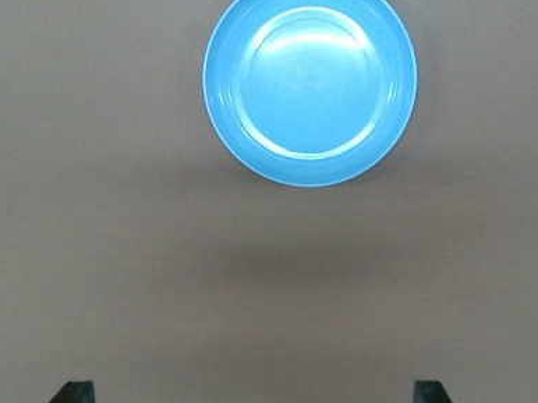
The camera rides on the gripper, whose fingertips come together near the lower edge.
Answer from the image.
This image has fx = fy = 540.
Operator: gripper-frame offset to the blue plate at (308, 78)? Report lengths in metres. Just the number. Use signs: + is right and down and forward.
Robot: +0.027, -0.136, +0.365
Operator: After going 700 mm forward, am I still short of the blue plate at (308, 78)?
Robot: No
